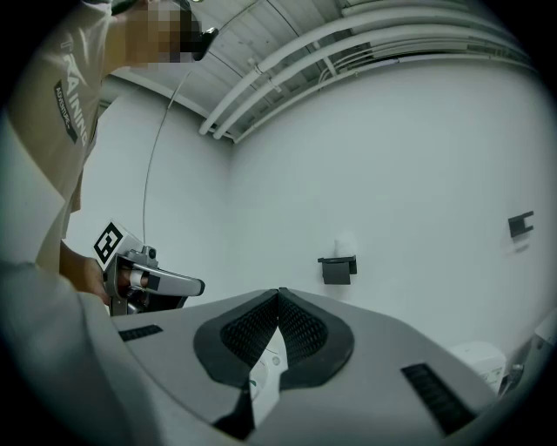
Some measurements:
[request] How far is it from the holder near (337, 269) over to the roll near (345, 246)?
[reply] approximately 11.5 cm
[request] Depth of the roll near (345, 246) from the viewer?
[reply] approximately 56.6 cm
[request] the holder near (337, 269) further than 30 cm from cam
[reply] yep
